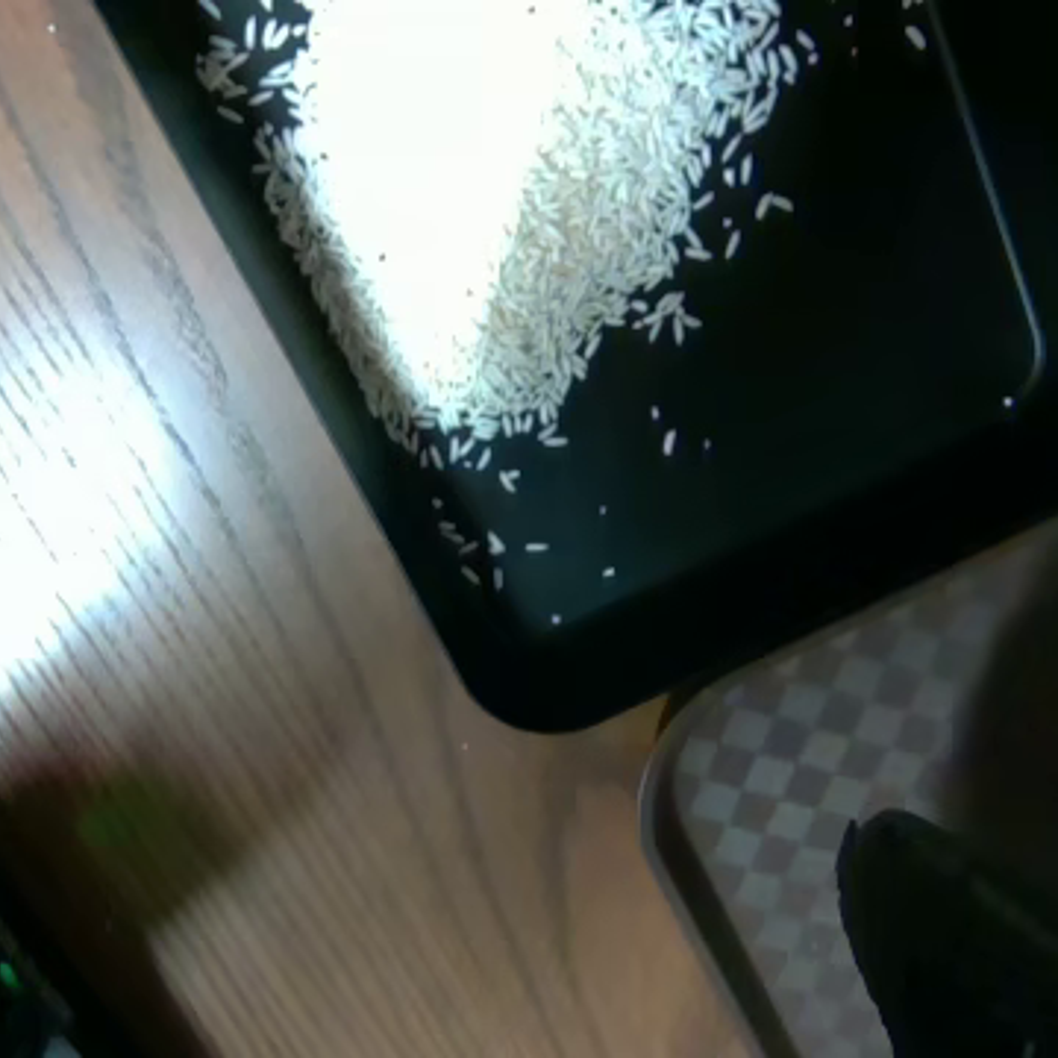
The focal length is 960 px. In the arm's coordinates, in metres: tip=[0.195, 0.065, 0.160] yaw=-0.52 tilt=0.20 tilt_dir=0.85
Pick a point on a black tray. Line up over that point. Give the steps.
Black tray: pixel (933, 371)
Where the gripper would land: (368, 512)
Error right in the image ≈ 0.150 m
Error up in the image ≈ 0.035 m
Image right, in the arm's axes = (cos(yaw), sin(yaw)) = (cos(-0.52), sin(-0.52)) = (0.868, -0.497)
Image up, in the arm's axes = (-sin(yaw), cos(yaw)) = (0.497, 0.868)
Move = error right × image right + error up × image up = 0.150 × (0.868, -0.497) + 0.035 × (0.497, 0.868) = (0.148, -0.044) m
Target = tip + move = (0.195, 0.065) + (0.148, -0.044) = (0.343, 0.021) m
Distance to move = √(0.148² + (-0.044)²) = 0.154 m
Lined up already (within 0.02 m)? 0.154 ≥ 0.02, so no
